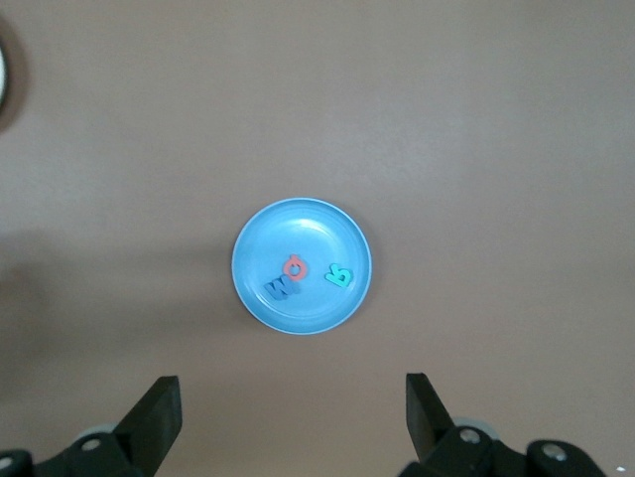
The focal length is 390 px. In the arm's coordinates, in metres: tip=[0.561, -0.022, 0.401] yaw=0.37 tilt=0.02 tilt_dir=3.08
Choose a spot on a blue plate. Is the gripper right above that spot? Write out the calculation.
Blue plate: at (301, 260)
Spot straight below the gripper: (314, 251)
Offset right in the image: about -0.019 m
Offset up in the image: about -0.014 m
Image right, in the arm's axes = (cos(yaw), sin(yaw)) = (cos(0.37), sin(0.37)) = (0.932, 0.362)
Image up, in the arm's axes = (-sin(yaw), cos(yaw)) = (-0.362, 0.932)
Move = offset right * image right + offset up * image up = -0.019 * (0.932, 0.362) + (-0.014) * (-0.362, 0.932) = (-0.013, -0.020) m
Goal = tip + move = (0.561, -0.022) + (-0.013, -0.020) = (0.548, -0.042) m
Length of the move = sqrt((-0.013)^2 + (-0.020)^2) = 0.024 m
Lined up (within 0.02 m)? 0.024 >= 0.02, so no
